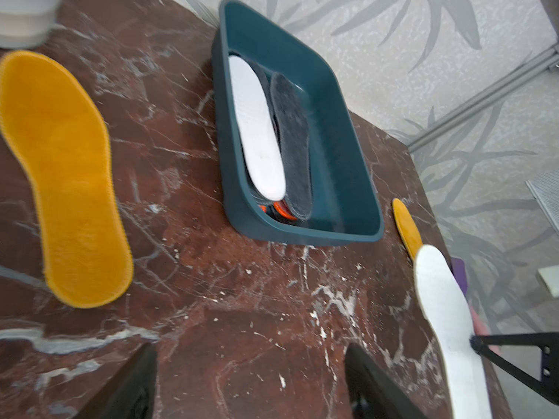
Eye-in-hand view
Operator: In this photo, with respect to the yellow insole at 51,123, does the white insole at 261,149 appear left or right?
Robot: right
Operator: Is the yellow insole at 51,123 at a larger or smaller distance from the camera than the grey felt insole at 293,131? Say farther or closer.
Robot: closer
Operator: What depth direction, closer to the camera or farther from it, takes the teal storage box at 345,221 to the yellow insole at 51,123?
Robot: closer
